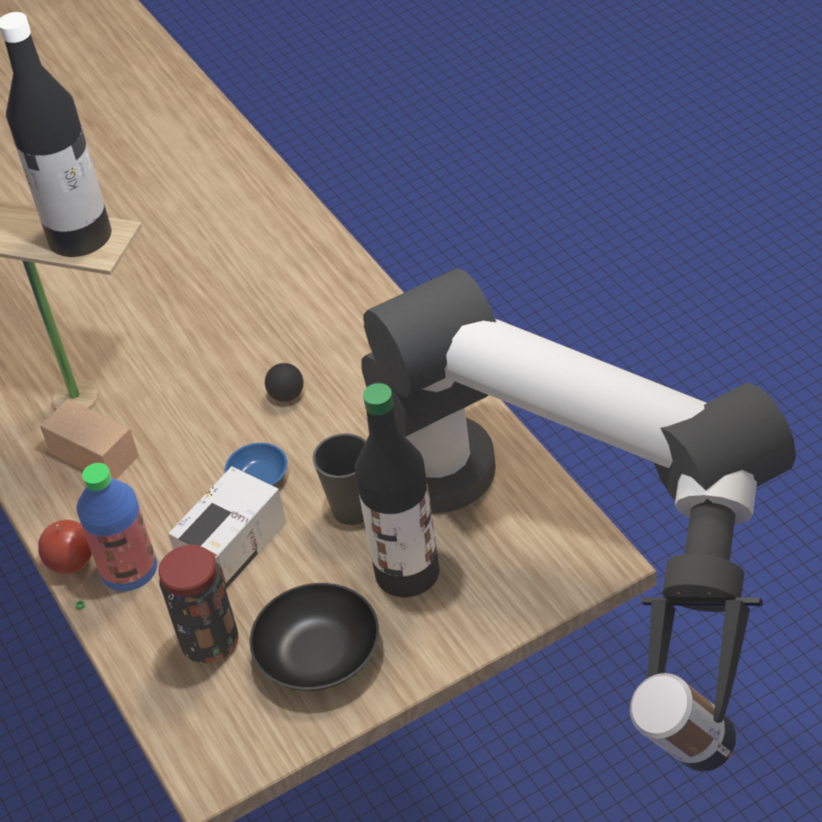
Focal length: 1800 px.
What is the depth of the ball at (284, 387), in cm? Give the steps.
Real size ≈ 4.9 cm
Endpoints: (284, 362), (284, 401)
Apparent size = 401 − 362 = 39 px
Distance = focal length × real size / apparent size = 1800 × 4.9 / 39 = 226.2 cm
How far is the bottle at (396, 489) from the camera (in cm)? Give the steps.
Real size ≈ 7.4 cm
Endpoints: (359, 495), (426, 485)
Apparent size = √((426 − 359)² + (495 − 485)²) = 68 px
Distance = focal length × real size / apparent size = 1800 × 7.4 / 68 = 195.9 cm
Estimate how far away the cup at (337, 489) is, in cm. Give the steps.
Real size ≈ 10.5 cm
Endpoints: (337, 520), (339, 434)
Apparent size = √((339 − 337)² + (520 − 434)²) = 86 px
Distance = focal length × real size / apparent size = 1800 × 10.5 / 86 = 219.8 cm
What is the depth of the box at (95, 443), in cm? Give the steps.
Real size ≈ 12.0 cm
Endpoints: (46, 420), (133, 461)
Apparent size = √((133 − 46)² + (461 − 420)²) = 96 px
Distance = focal length × real size / apparent size = 1800 × 12.0 / 96 = 225.0 cm
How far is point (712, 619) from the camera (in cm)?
284.7
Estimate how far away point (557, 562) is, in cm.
208.4
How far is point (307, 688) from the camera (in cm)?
196.0
